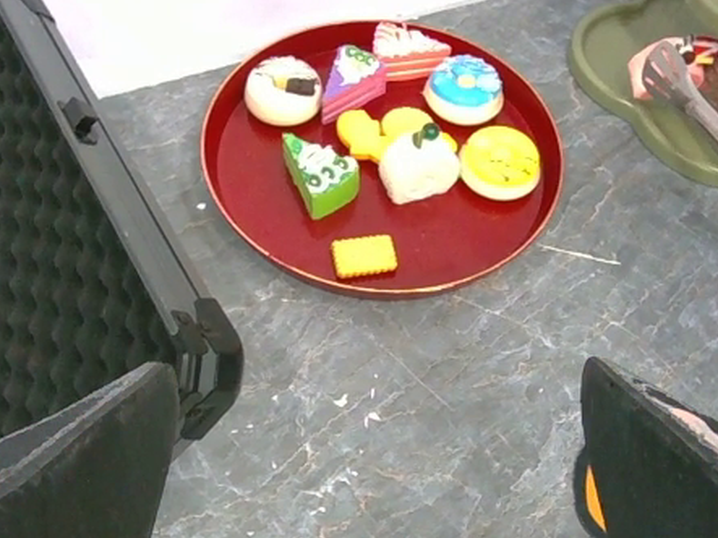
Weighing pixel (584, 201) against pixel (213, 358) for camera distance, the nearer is pixel (213, 358).
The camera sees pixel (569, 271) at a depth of 55.6 centimetres.
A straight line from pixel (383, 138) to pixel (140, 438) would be 49.3 centimetres long.
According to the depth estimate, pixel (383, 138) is 59.5 centimetres from the camera.
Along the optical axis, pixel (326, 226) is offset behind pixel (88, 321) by 19.3 centimetres.
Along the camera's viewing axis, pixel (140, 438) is 12.6 centimetres out.
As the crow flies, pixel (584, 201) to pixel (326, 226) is 22.3 centimetres.
